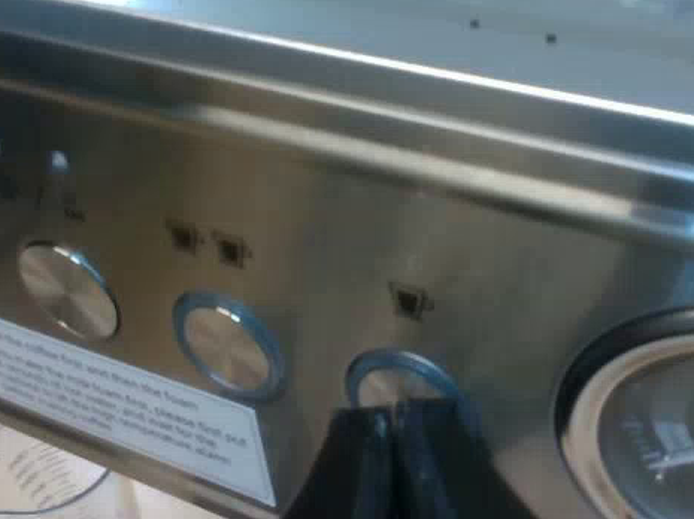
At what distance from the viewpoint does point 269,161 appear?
113 mm

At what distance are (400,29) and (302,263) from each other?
33 millimetres

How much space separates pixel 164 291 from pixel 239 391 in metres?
0.020

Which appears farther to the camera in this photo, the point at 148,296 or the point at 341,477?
the point at 148,296

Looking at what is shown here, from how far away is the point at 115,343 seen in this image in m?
0.153

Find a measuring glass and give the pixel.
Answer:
(39,494)

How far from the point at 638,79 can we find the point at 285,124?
0.133 ft

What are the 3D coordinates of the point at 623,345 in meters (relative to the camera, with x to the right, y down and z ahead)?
(0.031, 0.010, 0.103)

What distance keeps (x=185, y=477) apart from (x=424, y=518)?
0.291ft

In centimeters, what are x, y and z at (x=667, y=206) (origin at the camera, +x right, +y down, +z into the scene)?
(3.2, -0.5, 9.0)

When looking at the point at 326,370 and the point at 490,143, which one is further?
the point at 326,370

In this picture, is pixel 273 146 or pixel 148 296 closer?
pixel 273 146

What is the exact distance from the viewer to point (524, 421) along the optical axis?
11.8 cm

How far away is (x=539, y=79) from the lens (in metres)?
0.094

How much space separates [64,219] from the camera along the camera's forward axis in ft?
0.458

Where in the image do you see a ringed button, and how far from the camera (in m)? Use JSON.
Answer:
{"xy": [363, 378], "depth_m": 0.127}

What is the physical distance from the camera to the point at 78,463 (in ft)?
1.160

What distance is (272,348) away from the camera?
0.134m

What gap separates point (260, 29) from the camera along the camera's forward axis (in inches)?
4.28
